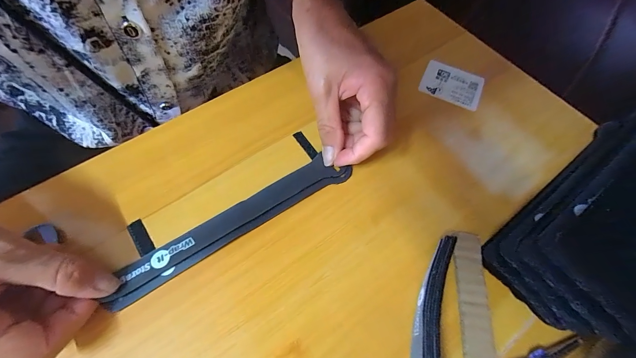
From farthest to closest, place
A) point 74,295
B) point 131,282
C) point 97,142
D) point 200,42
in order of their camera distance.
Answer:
point 97,142, point 200,42, point 131,282, point 74,295

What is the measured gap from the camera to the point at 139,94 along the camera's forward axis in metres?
0.24

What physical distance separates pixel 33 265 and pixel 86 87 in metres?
0.15

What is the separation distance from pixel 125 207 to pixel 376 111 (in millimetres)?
204

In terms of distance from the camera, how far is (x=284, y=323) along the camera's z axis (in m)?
0.20

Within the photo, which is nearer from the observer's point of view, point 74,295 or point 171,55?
point 74,295

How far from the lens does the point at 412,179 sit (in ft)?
0.81

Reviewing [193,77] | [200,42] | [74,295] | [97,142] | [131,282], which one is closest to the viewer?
[74,295]

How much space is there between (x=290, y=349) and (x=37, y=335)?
14.0cm

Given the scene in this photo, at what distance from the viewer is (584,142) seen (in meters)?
0.26

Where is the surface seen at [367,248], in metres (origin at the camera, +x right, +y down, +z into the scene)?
(0.037, 0.052, 0.217)

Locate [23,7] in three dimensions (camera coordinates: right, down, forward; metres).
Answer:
(-0.176, -0.103, 0.174)

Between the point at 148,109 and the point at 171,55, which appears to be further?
the point at 148,109

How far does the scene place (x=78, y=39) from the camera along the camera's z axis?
19.2cm

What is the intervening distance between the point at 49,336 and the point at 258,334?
0.12 meters

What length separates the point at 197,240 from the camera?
21.1cm

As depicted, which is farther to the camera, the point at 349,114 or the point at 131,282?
the point at 349,114

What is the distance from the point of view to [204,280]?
0.667 feet

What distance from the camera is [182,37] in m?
0.23

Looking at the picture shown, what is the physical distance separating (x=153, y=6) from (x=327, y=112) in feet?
0.47

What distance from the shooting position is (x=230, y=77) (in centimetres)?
33.1

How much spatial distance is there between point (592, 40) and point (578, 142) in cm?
17.7

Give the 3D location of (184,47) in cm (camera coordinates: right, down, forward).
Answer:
(-10.7, -10.5, 23.4)
